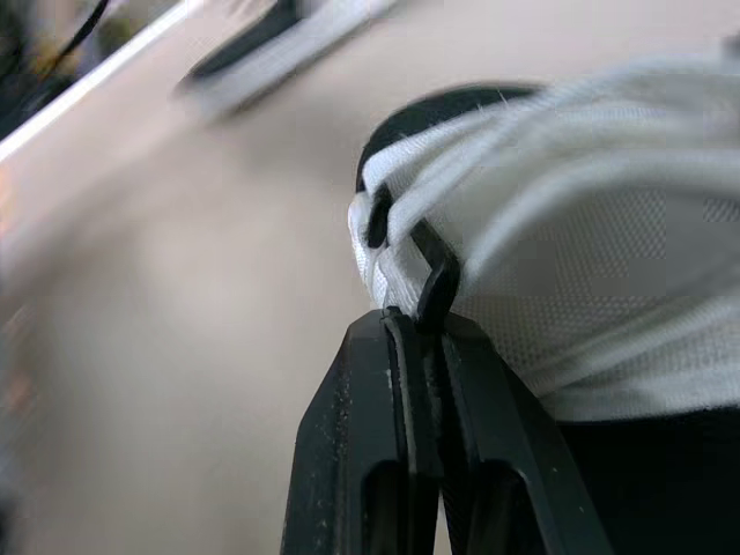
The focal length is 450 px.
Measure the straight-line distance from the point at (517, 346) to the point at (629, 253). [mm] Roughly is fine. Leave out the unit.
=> 30
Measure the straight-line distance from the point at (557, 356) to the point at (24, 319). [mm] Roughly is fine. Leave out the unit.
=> 281
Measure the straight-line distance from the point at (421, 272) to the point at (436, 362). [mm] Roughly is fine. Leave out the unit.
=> 16
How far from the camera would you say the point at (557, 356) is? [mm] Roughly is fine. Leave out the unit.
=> 84
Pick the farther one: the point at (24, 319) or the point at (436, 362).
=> point at (24, 319)
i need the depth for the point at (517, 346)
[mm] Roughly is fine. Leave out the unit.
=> 86
